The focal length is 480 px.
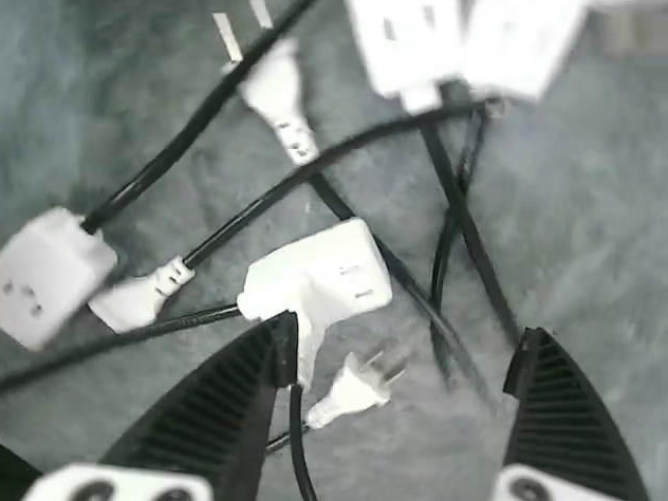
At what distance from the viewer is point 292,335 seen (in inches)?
4.83

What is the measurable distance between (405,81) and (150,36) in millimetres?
83

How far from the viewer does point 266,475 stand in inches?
9.07

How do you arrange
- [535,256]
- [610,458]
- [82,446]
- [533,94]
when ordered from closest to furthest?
[610,458] → [533,94] → [535,256] → [82,446]

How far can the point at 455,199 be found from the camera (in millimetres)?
170

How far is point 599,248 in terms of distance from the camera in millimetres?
177

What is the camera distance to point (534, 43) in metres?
0.140

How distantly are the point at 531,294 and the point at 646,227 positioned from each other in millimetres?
47

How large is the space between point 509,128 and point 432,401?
12.3 cm

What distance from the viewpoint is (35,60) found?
0.513 ft

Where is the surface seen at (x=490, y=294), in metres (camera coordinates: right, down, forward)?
(0.062, 0.017, 0.188)

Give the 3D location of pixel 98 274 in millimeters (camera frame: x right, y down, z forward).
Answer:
(-83, 8, 171)

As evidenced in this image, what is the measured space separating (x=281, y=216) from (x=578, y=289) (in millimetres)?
118

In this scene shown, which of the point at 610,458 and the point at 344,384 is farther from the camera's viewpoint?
the point at 344,384

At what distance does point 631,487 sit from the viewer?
7.6 centimetres

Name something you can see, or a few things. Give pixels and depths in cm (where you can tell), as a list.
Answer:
- mid socket (328, 277)
- small plug (354, 388): 20.1 cm

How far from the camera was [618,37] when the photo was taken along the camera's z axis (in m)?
0.153

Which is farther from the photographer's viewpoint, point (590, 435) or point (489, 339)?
point (489, 339)
